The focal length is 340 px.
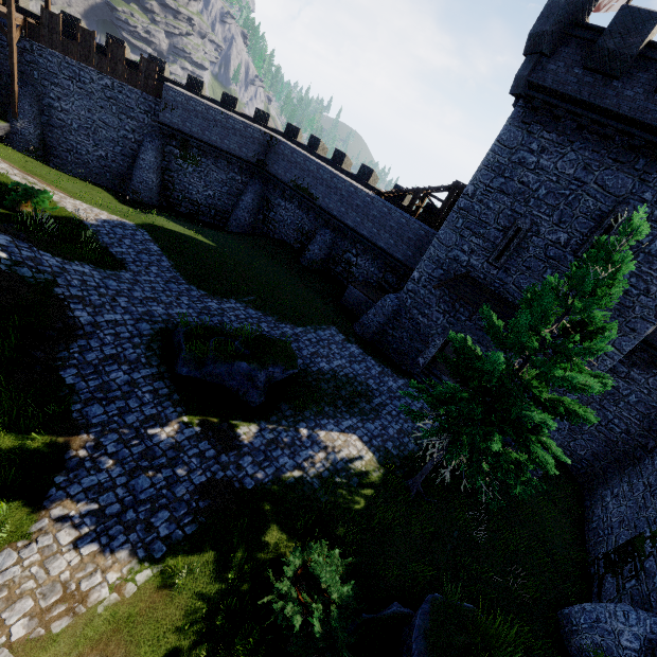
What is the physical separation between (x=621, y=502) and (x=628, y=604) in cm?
534

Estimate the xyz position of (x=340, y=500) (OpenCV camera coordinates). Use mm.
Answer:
(406, 5631, 11084)

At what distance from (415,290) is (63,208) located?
1953cm

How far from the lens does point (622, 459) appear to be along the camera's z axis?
678 inches

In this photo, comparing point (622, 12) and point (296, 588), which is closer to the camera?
point (296, 588)

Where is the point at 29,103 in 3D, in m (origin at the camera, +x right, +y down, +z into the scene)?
(-21.43, -16.13, 24.38)

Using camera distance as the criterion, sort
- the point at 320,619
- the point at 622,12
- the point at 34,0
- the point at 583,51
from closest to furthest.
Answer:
the point at 320,619 → the point at 622,12 → the point at 583,51 → the point at 34,0

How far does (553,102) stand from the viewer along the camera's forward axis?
13.7 metres

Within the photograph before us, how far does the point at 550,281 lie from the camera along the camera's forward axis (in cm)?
914

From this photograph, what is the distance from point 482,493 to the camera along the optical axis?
32.6 feet

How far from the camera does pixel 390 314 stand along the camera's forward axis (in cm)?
1995

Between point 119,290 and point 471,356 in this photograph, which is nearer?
point 471,356

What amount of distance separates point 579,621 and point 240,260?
73.9 ft

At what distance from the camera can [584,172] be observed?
13914 mm

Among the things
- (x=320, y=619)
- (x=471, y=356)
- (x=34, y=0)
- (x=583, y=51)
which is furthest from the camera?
(x=34, y=0)

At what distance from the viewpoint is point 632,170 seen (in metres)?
13.1

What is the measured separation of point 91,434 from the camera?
31.3ft

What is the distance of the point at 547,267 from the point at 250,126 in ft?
76.4

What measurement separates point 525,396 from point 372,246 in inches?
648

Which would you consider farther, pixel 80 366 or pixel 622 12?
pixel 622 12

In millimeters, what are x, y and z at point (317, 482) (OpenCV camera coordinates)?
(-362, 5120, 11259)

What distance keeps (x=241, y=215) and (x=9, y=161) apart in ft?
47.9

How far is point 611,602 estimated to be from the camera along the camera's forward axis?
38.9 feet
